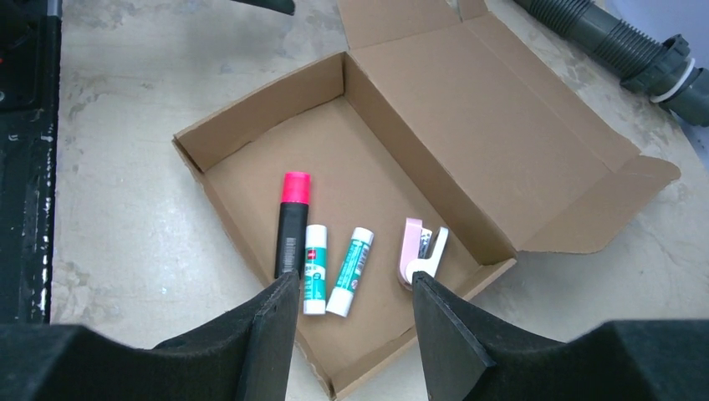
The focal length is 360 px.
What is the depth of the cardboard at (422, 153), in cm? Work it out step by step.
Physical span ≈ 27.9 cm
Endpoints: (345, 29), (499, 275)
Span in pixels = √((499 − 345)² + (275 − 29)²) = 290 px
Depth = focal length × physical span / span in pixels = 360 × 27.9 / 290 = 34.6 cm
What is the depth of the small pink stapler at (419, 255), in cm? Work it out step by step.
Physical span ≈ 3.5 cm
Endpoints: (401, 251), (439, 260)
Span in pixels = √((439 − 401)² + (260 − 251)²) = 39 px
Depth = focal length × physical span / span in pixels = 360 × 3.5 / 39 = 32.3 cm
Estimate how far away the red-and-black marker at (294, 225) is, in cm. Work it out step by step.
Physical span ≈ 2.6 cm
Endpoints: (279, 224), (306, 226)
Span in pixels = √((306 − 279)² + (226 − 224)²) = 27 px
Depth = focal length × physical span / span in pixels = 360 × 2.6 / 27 = 34.7 cm
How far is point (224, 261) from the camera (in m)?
0.344
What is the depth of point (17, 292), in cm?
31.8
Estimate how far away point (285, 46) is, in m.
0.438
